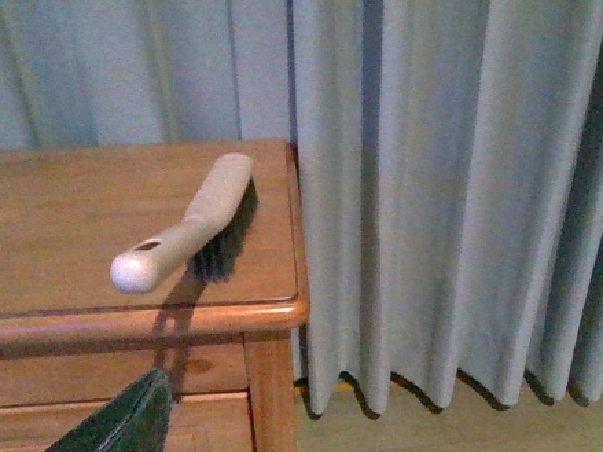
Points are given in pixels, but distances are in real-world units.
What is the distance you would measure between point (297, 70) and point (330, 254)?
263 mm

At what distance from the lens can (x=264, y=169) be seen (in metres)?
0.66

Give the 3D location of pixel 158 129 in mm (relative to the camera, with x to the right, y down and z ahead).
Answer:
(-188, -127, 756)

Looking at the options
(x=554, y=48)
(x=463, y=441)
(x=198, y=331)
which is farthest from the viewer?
(x=463, y=441)

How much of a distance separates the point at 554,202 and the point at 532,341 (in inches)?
12.21

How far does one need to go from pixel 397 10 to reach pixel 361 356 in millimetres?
536

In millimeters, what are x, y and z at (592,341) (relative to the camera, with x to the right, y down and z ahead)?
(504, 199, 895)

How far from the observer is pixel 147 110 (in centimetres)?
74.4

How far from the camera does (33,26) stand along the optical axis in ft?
2.35

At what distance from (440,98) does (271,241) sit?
40.4cm

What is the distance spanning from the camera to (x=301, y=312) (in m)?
0.41

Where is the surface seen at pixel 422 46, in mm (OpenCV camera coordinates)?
(158, -233, 718)

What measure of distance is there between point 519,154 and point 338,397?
1.768 ft

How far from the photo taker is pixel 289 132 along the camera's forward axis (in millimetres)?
761

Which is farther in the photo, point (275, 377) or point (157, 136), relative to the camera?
point (157, 136)

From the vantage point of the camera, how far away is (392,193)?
2.427ft

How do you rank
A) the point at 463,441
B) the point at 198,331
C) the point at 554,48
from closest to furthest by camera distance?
the point at 198,331
the point at 554,48
the point at 463,441

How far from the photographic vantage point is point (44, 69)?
740 mm

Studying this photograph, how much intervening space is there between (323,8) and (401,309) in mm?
486

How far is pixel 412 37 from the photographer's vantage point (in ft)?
2.24

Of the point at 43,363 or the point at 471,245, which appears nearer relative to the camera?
the point at 43,363

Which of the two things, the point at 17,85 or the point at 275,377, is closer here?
the point at 275,377

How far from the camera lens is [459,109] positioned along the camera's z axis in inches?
29.89
